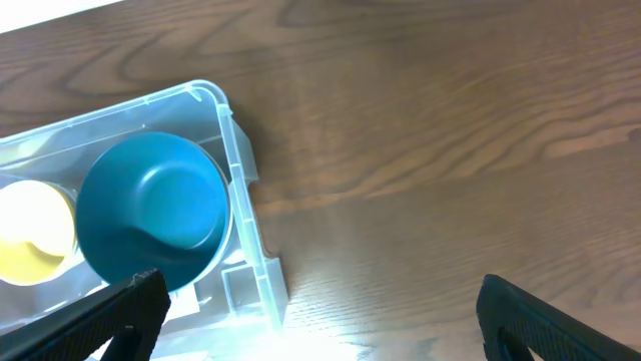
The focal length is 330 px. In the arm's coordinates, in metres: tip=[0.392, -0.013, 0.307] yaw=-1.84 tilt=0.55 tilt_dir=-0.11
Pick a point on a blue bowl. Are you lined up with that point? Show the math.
Blue bowl: pixel (154, 212)
Going straight down, the gripper lands at: (342, 235)
Offset right in the image ≈ -0.228 m
Offset up in the image ≈ 0.026 m
Image right, in the arm's axes = (cos(yaw), sin(yaw)) = (cos(-1.84), sin(-1.84)) = (-0.266, -0.964)
Image up, in the arm's axes = (-sin(yaw), cos(yaw)) = (0.964, -0.266)
Move = offset right · image right + offset up · image up = -0.228 · (-0.266, -0.964) + 0.026 · (0.964, -0.266) = (0.086, 0.213) m
Target = tip + move = (0.392, -0.013) + (0.086, 0.213) = (0.478, 0.200) m
Distance to move = √(0.086² + 0.213²) = 0.230 m
Lined up (within 0.02 m)? 0.230 ≥ 0.02, so no
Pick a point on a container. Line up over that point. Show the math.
Container: pixel (227, 310)
Going straight down, the gripper lands at: (342, 235)
Offset right in the image ≈ -0.146 m
Offset up in the image ≈ -0.096 m
Image right, in the arm's axes = (cos(yaw), sin(yaw)) = (cos(-1.84), sin(-1.84)) = (-0.266, -0.964)
Image up, in the arm's axes = (-sin(yaw), cos(yaw)) = (0.964, -0.266)
Move = offset right · image right + offset up · image up = -0.146 · (-0.266, -0.964) + (-0.096) · (0.964, -0.266) = (-0.054, 0.166) m
Target = tip + move = (0.392, -0.013) + (-0.054, 0.166) = (0.338, 0.153) m
Distance to move = √((-0.054)² + 0.166²) = 0.175 m
Lined up before moving (within 0.02 m)? 0.175 ≥ 0.02, so no
